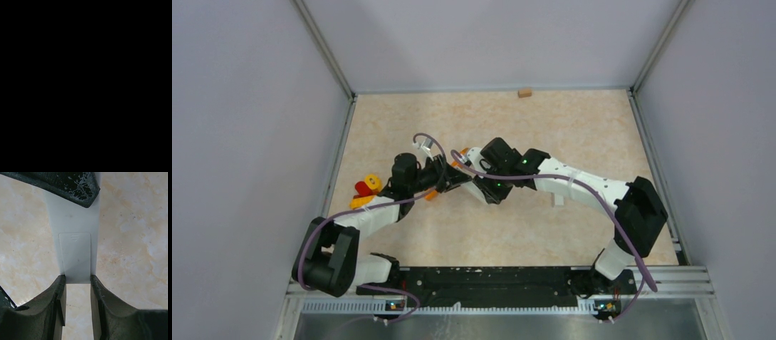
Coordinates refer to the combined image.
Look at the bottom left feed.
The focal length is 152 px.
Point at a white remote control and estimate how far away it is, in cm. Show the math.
Location: (75, 251)
Endpoints: (52, 236), (97, 238)
Span in pixels = sqrt((97 - 52)^2 + (238 - 236)^2) = 45 px
Actual span ≈ 3.4 cm
Distance = focal length * actual span / span in pixels = 152 * 3.4 / 45 = 11.5 cm
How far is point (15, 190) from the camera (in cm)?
22.8
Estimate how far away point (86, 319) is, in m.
0.290
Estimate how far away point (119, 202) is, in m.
0.220
